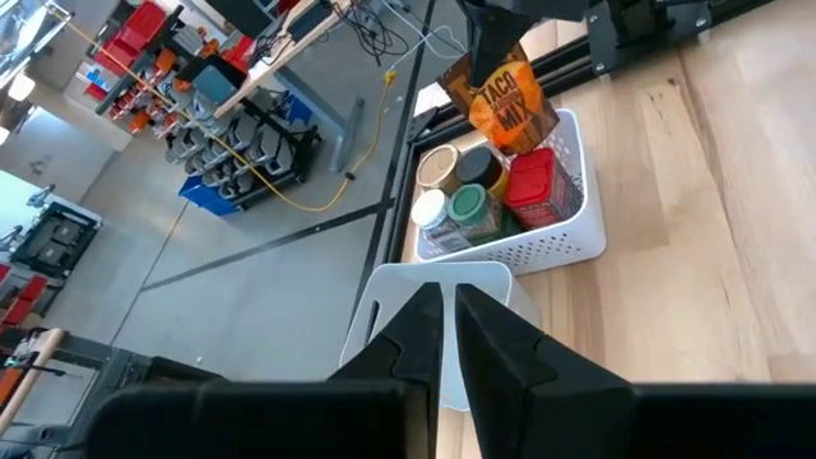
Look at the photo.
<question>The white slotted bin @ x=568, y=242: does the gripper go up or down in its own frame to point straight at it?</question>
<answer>down</answer>
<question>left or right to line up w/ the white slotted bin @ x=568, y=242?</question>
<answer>right</answer>
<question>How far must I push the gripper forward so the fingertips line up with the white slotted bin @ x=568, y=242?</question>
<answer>around 266 mm</answer>
